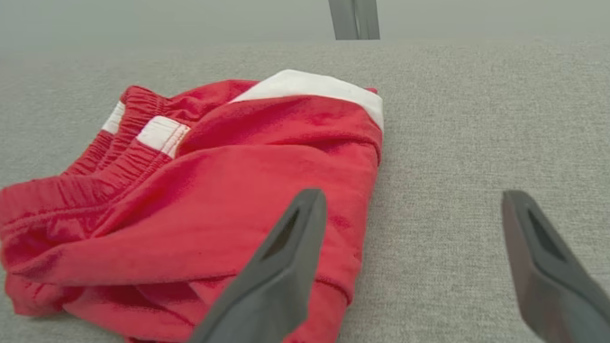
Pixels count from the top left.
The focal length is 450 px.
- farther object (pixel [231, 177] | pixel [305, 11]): Pixel [305, 11].
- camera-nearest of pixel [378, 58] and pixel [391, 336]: Pixel [391, 336].
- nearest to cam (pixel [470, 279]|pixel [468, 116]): Pixel [470, 279].
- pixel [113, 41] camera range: 34.0 inches.
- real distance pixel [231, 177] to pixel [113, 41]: 30.4 inches.
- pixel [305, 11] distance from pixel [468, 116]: 20.3 inches.
